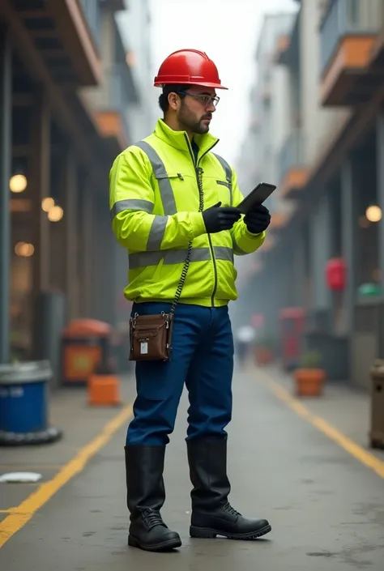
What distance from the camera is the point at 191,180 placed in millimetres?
6309

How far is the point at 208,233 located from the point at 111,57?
3063cm

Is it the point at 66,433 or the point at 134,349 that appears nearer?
the point at 134,349

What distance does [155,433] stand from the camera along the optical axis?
6.04 metres

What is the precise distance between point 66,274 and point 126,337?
9560mm

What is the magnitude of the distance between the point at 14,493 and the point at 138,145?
10.7 feet

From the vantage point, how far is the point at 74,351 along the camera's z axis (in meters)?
25.8

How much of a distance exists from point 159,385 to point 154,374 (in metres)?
0.07

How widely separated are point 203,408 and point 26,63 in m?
16.0

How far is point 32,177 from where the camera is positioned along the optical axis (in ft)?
75.5

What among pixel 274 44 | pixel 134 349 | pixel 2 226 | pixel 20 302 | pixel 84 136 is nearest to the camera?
pixel 134 349

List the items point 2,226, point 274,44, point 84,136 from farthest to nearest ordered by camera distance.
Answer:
point 274,44
point 84,136
point 2,226

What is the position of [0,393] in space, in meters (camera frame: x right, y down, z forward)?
(-2.06, 1.16, 12.62)

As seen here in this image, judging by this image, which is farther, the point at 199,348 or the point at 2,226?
the point at 2,226

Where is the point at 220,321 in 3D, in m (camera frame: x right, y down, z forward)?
(0.15, 0.19, 6.27)

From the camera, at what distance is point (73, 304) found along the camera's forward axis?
2970 centimetres

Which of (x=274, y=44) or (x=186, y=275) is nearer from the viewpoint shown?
(x=186, y=275)

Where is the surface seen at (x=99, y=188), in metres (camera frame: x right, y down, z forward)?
(-2.90, -3.04, 36.69)

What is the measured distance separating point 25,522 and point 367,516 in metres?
2.07

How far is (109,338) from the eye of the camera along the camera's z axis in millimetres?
26859

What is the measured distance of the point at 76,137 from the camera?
94.3ft

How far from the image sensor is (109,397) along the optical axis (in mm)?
19469

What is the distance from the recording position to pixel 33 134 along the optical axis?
75.9 ft
